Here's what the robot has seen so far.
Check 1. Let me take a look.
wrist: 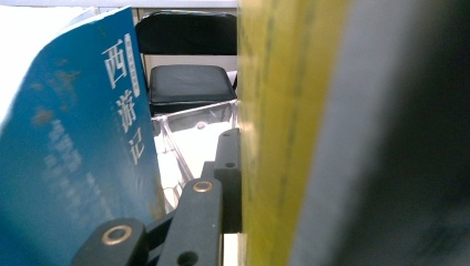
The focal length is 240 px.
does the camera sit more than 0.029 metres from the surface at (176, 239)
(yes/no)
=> Yes
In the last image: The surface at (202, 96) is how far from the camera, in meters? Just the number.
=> 1.08
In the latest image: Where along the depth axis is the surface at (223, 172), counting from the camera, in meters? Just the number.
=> 0.09
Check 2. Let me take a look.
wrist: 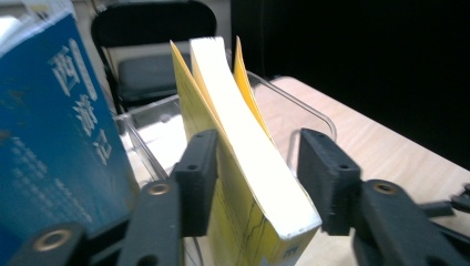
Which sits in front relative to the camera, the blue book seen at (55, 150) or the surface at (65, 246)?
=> surface at (65, 246)
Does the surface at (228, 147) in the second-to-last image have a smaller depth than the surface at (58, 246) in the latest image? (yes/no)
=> No
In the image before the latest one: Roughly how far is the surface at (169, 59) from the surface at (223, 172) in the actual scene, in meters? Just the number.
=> 1.35
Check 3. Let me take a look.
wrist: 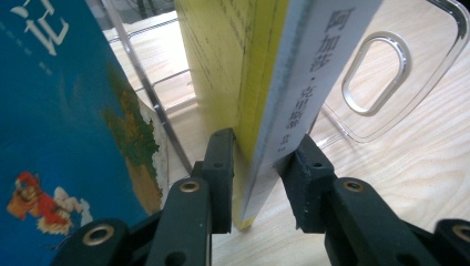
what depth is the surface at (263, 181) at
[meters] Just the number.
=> 0.10
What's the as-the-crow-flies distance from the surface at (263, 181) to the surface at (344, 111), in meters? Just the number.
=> 0.21
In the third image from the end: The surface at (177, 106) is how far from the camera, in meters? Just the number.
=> 1.03
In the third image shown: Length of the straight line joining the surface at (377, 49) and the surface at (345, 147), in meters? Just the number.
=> 0.17
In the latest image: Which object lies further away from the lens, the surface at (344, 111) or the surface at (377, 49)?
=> surface at (377, 49)
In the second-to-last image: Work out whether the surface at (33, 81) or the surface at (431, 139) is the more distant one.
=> surface at (431, 139)
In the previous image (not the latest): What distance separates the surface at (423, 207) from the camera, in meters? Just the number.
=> 0.30
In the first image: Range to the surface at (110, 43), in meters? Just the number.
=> 0.14
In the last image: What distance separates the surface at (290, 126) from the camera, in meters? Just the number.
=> 0.07
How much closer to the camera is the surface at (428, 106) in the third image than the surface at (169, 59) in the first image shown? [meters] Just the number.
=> 1.04
